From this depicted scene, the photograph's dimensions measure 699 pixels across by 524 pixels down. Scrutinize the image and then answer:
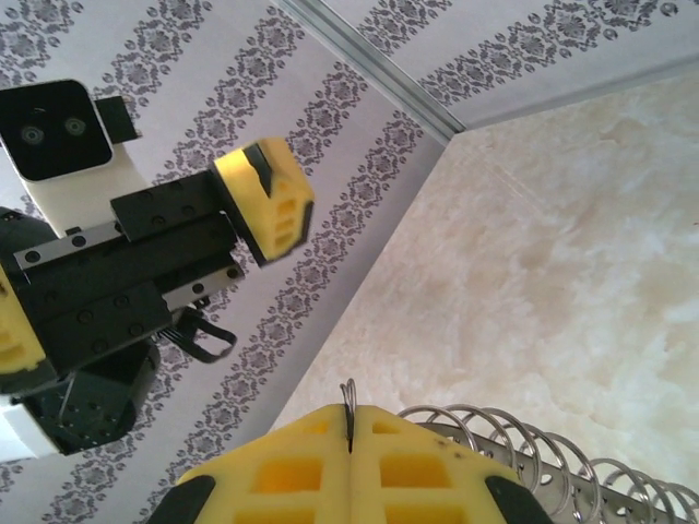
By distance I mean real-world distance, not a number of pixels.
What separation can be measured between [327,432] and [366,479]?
17 millimetres

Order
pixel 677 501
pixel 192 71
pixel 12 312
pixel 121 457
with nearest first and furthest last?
1. pixel 12 312
2. pixel 677 501
3. pixel 192 71
4. pixel 121 457

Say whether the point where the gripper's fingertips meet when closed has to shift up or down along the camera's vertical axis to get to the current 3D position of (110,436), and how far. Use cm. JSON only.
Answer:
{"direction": "down", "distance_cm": 8.0}

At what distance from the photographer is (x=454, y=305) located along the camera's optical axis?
487 mm

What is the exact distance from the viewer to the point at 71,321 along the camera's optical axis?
0.188 meters

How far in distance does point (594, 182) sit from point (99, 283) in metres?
0.415

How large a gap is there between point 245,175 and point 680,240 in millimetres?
304

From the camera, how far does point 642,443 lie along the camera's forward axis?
0.254m

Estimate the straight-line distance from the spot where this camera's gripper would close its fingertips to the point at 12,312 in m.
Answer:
0.134

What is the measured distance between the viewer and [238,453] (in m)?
0.070

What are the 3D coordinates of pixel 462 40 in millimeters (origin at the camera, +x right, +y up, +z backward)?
(153, 307, -579)

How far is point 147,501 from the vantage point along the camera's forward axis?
2.435 ft

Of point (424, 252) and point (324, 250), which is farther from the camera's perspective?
point (324, 250)

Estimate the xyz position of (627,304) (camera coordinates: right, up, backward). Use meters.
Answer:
(0.203, -0.027, -0.311)

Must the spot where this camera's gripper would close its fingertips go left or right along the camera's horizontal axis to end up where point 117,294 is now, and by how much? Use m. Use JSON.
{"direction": "left", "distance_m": 0.109}

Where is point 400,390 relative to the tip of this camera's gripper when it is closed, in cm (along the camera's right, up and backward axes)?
(5.6, -10.4, -39.2)

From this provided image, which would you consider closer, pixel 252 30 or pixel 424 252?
pixel 424 252

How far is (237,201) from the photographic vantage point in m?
0.210

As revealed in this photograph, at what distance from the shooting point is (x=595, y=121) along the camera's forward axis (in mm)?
453

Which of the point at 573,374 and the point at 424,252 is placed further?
the point at 424,252

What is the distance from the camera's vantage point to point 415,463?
71mm

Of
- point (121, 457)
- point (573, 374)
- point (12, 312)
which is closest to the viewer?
point (12, 312)

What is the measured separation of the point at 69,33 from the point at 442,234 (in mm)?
609

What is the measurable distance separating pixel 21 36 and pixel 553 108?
0.733 metres

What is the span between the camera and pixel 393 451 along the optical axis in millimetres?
71

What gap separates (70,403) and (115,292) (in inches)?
5.05

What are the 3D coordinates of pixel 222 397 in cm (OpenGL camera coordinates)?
(-22.5, -23.2, -75.5)
